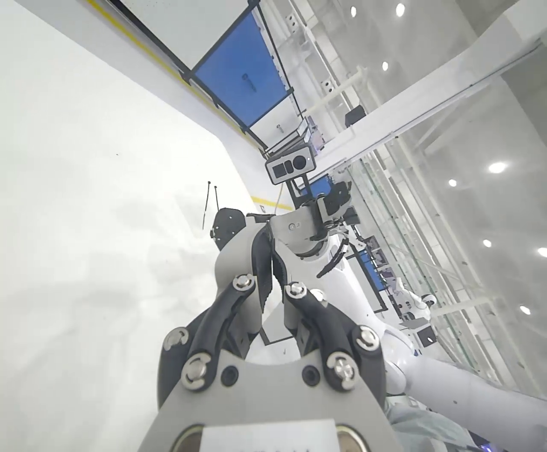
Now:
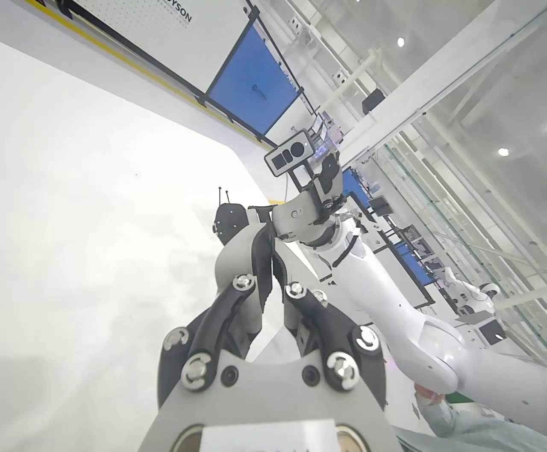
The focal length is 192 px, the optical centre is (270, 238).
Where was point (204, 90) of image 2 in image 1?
[190, 67]
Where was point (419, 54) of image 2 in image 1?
[401, 80]
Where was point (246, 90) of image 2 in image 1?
[236, 78]
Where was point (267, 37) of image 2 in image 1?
[263, 27]
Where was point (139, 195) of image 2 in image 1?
[119, 179]
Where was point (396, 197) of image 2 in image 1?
[363, 209]
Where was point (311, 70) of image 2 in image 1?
[302, 72]
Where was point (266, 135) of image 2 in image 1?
[251, 128]
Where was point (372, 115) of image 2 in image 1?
[352, 129]
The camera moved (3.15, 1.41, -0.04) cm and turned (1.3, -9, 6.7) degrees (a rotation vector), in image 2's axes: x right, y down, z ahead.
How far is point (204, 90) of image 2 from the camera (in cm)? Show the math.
In image 1: (190, 67)
Lens distortion: small
Corrected for the turn = (190, 67) rotated by (-1.3, 9, -6.7) degrees = (207, 92)
Shift in x = 207 - 204 = 3 px, too small to triangulate
Depth by eye ≈ 212.0 cm
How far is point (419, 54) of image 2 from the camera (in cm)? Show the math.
In image 1: (401, 80)
Lens distortion: too large to triangulate
Depth by eye ≈ 302.5 cm
